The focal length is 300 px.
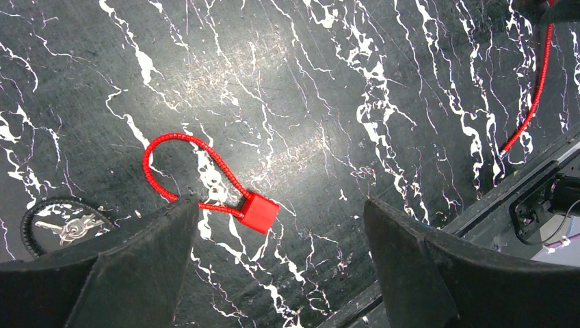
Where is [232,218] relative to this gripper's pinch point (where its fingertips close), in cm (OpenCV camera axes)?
(-5.1, 3.5, 15.5)

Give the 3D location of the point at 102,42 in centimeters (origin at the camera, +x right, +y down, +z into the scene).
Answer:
(-15.3, -10.5, 24.6)

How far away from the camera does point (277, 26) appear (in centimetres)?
29.7

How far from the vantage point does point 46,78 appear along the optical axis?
0.235 metres

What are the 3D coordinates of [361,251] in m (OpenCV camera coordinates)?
(0.096, 0.105, 0.369)

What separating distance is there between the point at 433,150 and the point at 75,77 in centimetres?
40.4

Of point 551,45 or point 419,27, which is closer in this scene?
point 419,27

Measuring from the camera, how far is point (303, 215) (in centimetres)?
33.3

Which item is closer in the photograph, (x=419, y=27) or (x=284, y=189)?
(x=284, y=189)

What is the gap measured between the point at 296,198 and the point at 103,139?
19.4cm

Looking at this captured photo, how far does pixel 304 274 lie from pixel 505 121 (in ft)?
1.225

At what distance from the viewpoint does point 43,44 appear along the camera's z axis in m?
0.232

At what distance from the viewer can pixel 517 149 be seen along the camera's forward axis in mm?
452

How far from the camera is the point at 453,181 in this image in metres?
0.411

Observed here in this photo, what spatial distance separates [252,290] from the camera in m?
0.323

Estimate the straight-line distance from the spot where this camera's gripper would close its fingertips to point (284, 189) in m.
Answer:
0.172

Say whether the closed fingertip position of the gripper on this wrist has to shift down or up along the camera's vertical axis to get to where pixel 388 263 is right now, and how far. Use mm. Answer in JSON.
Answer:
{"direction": "down", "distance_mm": 20}

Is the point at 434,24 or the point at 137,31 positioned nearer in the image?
the point at 137,31

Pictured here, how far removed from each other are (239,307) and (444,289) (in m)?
0.287

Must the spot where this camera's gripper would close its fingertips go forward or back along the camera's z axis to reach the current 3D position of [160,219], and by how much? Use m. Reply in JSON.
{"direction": "back", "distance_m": 0.042}

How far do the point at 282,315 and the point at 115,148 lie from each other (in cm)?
25.2

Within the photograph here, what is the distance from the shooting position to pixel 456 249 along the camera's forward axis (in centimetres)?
8.0

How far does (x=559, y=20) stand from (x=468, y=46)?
0.171 m

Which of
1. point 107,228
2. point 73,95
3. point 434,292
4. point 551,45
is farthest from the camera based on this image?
point 551,45

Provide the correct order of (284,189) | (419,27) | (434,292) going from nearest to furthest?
(434,292) < (284,189) < (419,27)

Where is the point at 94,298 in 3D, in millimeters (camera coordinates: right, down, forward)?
(-45, 31, 69)

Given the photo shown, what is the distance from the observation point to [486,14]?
39.6 centimetres
